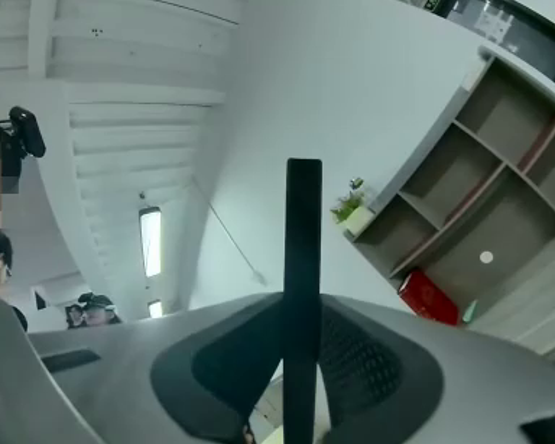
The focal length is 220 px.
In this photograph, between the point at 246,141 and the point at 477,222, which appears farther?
the point at 246,141

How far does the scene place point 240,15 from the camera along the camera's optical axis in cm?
118.1

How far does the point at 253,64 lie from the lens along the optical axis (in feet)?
3.988

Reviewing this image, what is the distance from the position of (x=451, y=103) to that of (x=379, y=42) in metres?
0.413

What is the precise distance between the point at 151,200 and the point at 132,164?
496 millimetres

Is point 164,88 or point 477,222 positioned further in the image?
point 164,88

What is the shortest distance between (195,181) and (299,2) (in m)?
1.858

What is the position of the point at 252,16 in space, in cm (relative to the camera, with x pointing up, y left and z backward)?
(138.9, 22.9, -110.7)

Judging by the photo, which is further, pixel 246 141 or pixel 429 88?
pixel 246 141

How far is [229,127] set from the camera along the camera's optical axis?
5.174 feet

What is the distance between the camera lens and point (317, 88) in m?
0.946

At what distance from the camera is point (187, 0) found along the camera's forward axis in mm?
938

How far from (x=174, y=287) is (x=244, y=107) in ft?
11.112

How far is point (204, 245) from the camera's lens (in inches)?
95.95

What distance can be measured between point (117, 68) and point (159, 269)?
6.892ft

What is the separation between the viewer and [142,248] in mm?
2034

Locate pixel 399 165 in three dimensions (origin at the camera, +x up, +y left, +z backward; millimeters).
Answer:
(219, -500, -784)

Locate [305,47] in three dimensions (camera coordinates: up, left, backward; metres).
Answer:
(0.912, -0.125, -0.910)

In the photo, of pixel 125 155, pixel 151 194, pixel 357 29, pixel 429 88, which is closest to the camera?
pixel 429 88

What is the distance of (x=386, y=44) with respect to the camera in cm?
63.8

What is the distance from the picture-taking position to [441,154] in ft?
2.112

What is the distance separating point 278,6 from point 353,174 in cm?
114.9

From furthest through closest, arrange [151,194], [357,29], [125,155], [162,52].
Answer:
[151,194] → [125,155] → [162,52] → [357,29]
